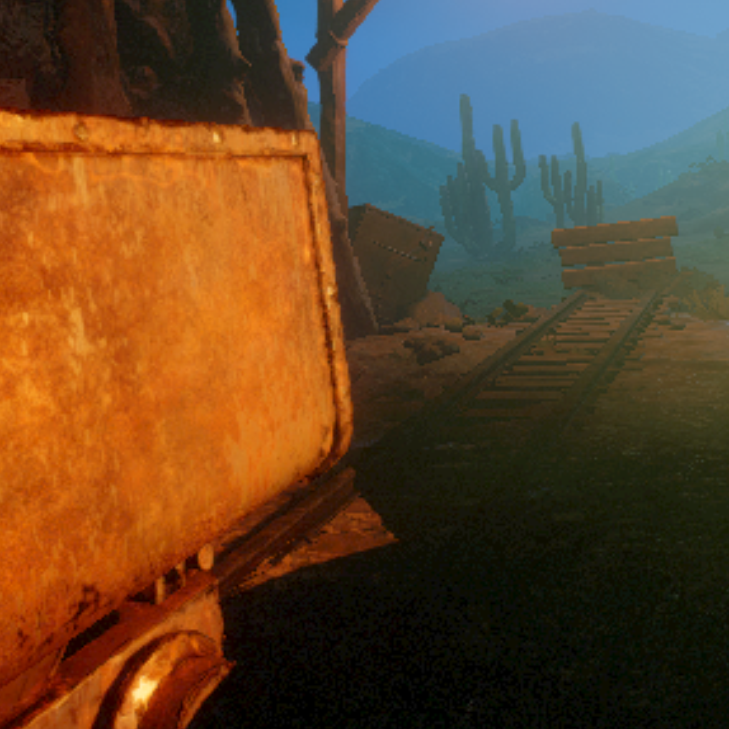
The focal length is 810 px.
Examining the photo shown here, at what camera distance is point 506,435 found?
14.9ft

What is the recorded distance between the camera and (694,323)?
7341 millimetres

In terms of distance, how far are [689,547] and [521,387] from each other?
278 cm

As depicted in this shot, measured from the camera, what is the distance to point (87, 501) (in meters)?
1.08

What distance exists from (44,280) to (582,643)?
6.25 feet

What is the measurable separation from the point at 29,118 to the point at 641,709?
1.92 meters

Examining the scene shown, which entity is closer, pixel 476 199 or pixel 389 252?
pixel 389 252

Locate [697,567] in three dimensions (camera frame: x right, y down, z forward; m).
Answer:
(0.95, 0.59, 2.72)

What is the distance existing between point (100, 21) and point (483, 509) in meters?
3.25

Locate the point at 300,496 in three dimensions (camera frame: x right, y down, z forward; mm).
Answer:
(-310, 597, 3798)

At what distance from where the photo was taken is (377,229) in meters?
9.24

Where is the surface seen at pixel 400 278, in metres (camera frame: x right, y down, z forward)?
(0.35, -1.00, 9.41)

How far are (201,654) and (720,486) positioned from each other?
2.39m

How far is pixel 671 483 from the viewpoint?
3256mm

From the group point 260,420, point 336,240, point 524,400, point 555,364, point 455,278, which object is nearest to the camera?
point 260,420

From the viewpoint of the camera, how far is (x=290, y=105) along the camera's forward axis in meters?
7.09

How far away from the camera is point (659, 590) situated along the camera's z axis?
2.63 metres

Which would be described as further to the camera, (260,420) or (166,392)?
(260,420)

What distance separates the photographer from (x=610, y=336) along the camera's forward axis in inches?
256

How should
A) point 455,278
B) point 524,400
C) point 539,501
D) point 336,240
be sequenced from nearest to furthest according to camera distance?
point 539,501 < point 524,400 < point 336,240 < point 455,278

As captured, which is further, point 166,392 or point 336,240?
point 336,240

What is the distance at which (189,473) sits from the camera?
4.25 feet

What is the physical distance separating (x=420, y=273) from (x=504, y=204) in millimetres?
19806
